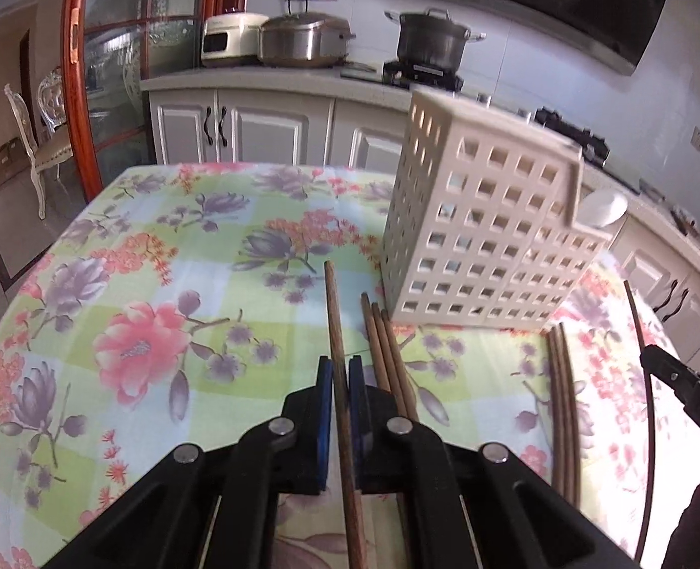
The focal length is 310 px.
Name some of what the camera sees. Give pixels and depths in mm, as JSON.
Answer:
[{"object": "white basket", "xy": [483, 232], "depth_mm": 160}]

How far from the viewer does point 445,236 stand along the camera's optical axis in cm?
16.3

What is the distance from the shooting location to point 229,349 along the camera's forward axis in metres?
0.184

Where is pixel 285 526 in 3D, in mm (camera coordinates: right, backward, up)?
(-30, -114, -117)

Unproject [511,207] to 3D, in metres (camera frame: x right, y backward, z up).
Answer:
(0.087, -0.148, 0.042)

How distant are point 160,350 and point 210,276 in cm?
7.6

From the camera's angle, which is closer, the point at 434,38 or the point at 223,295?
the point at 223,295

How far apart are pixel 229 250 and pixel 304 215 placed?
89 millimetres

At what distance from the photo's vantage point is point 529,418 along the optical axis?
6.81 inches

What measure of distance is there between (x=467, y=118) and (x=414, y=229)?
6.9cm

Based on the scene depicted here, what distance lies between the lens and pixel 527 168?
132 mm

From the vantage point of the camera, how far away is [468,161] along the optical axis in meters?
0.131

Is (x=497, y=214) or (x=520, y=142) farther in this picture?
(x=497, y=214)

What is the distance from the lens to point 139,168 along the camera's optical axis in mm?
363

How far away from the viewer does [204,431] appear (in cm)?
14.2

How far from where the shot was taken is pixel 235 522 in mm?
41

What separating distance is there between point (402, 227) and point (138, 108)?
4.585ft

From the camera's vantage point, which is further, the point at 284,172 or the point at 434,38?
the point at 434,38
